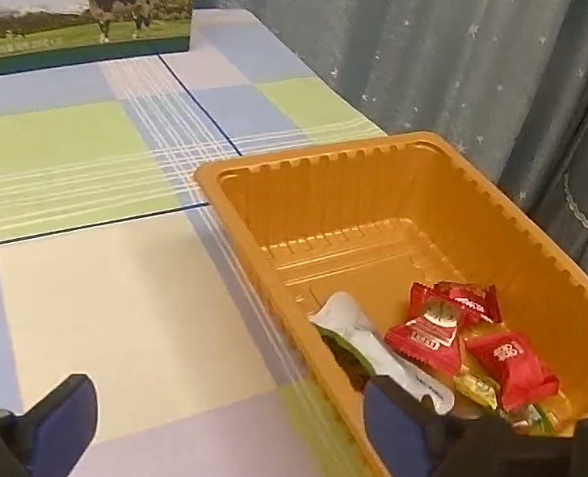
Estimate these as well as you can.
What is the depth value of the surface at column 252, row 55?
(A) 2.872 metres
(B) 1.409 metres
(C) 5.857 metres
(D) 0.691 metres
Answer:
D
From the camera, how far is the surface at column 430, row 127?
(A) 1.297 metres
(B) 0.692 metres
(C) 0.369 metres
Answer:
A
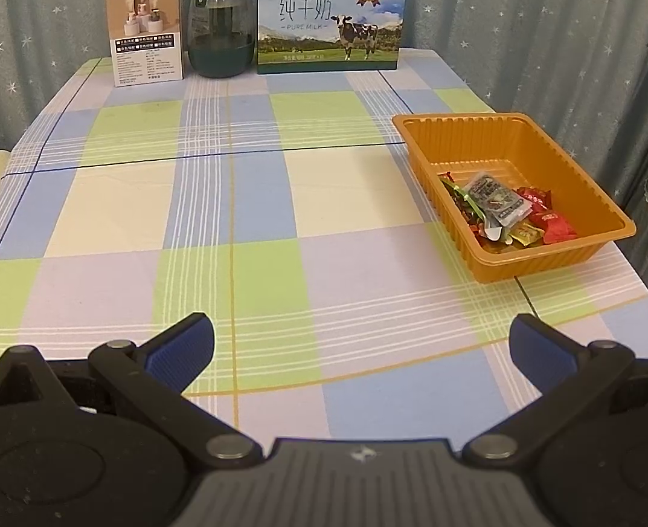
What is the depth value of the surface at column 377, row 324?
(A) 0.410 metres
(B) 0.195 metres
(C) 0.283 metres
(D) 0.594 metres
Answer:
A
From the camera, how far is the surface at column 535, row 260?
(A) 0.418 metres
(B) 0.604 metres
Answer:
A
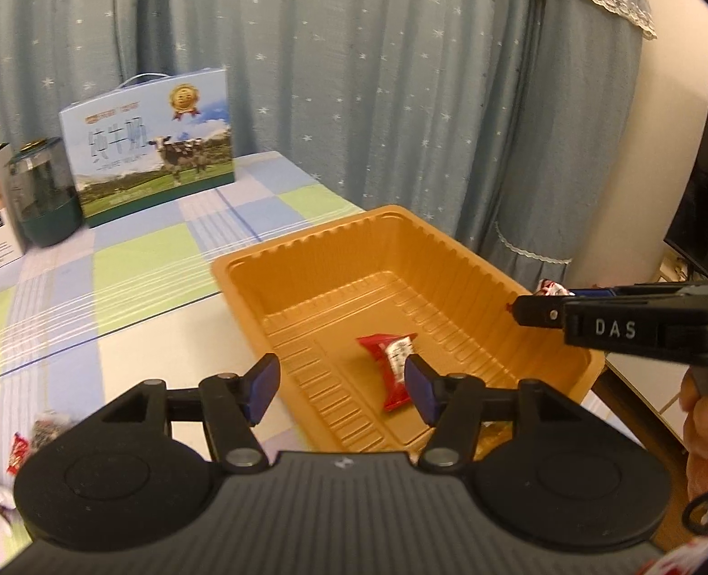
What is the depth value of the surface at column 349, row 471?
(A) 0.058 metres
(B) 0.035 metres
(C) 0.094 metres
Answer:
A
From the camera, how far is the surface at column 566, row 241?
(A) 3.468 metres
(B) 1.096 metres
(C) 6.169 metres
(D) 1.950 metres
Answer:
B
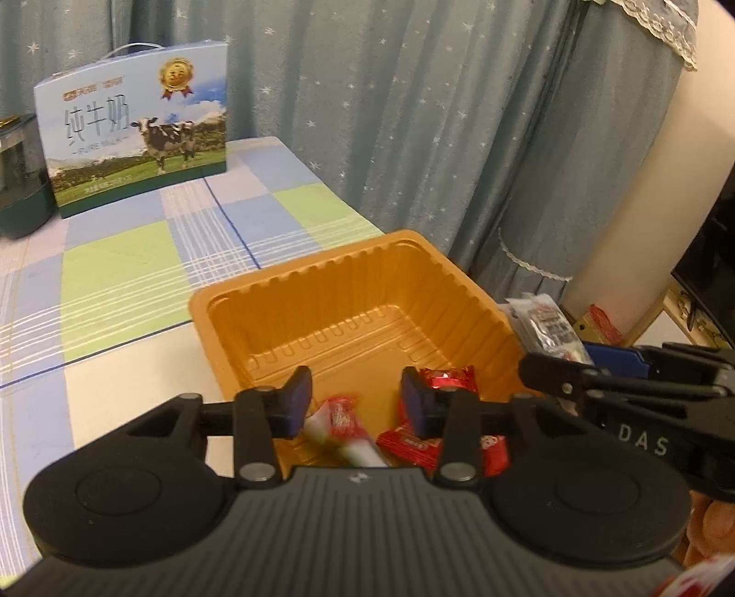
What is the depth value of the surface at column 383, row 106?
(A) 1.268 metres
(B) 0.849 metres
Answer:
B
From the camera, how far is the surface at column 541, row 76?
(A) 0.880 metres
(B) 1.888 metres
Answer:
A
